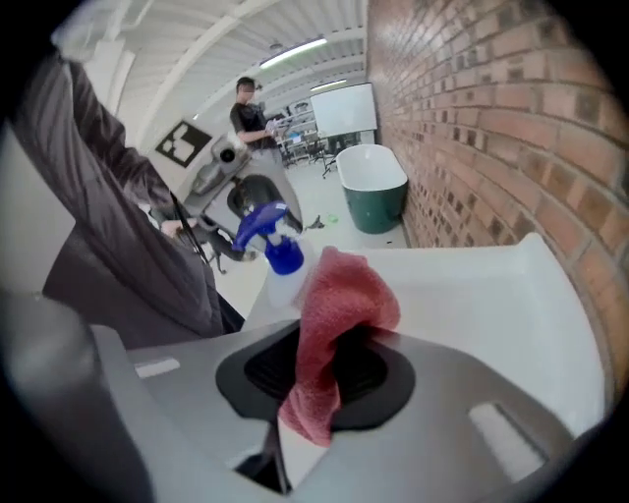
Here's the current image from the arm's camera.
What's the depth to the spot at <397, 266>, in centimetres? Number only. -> 21.8
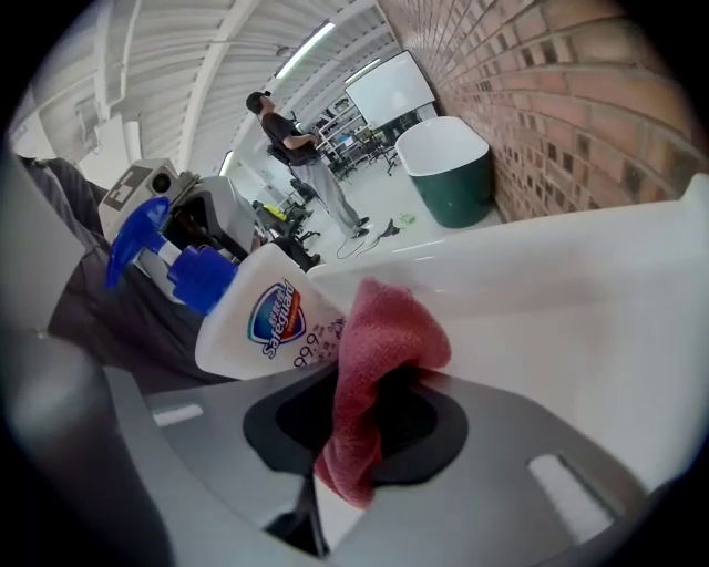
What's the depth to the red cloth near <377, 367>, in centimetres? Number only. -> 7.5
